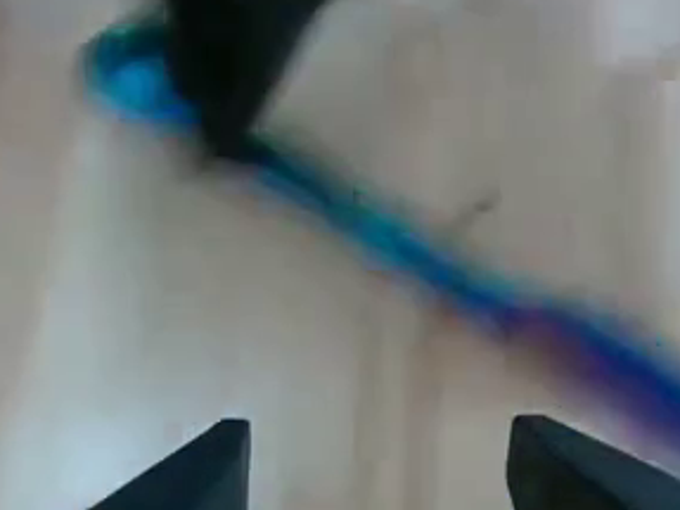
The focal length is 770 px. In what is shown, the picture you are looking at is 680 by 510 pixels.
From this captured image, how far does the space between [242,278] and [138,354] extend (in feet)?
0.097

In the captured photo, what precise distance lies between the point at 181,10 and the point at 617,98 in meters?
0.121

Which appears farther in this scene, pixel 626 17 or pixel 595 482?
pixel 626 17

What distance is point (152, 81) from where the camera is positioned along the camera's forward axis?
195mm

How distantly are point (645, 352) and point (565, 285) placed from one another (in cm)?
2.5

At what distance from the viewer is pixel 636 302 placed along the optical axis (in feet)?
0.632

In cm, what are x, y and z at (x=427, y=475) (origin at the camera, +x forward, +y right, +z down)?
(16.6, 1.9, 4.9)

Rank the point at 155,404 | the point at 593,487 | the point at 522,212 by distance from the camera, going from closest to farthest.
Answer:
1. the point at 593,487
2. the point at 155,404
3. the point at 522,212

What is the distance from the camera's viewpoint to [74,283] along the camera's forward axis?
171mm

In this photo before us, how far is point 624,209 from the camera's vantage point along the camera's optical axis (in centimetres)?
20.3

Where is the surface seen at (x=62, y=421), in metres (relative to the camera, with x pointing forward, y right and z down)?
(0.158, -0.059, 0.035)

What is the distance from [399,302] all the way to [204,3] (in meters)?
0.078

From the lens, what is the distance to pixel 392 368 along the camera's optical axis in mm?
175

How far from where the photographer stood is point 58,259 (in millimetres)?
172

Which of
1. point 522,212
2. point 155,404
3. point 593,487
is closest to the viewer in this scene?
point 593,487

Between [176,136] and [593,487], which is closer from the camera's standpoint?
[593,487]

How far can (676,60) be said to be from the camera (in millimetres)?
225

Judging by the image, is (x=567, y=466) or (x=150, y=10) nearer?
(x=567, y=466)

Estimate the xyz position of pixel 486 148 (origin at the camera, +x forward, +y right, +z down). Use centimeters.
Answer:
(20.4, 3.8, -2.7)

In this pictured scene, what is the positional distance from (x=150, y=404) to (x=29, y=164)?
0.065 meters

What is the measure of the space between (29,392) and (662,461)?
14.4 centimetres

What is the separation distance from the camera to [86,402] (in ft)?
0.527

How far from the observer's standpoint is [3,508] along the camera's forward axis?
149 millimetres
